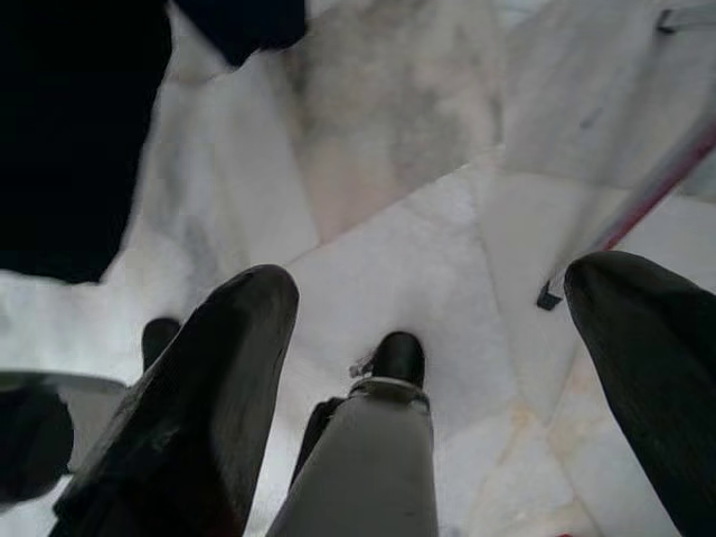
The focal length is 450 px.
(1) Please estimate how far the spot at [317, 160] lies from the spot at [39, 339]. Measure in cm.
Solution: about 51.5 cm
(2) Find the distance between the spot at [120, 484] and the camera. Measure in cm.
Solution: about 6.1 cm
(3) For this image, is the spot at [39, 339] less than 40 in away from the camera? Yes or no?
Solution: yes
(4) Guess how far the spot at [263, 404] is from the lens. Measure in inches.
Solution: about 3.3 in
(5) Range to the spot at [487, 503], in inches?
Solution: about 24.5 in
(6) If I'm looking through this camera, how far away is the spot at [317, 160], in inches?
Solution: about 25.2 in
